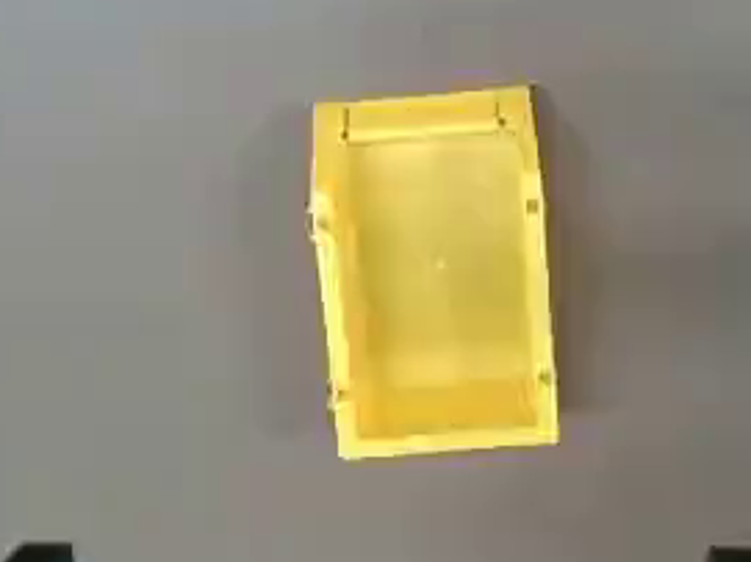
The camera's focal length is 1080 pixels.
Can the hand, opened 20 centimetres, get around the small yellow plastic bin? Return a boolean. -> True
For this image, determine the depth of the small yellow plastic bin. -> 60 centimetres
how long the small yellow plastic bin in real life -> 19 centimetres
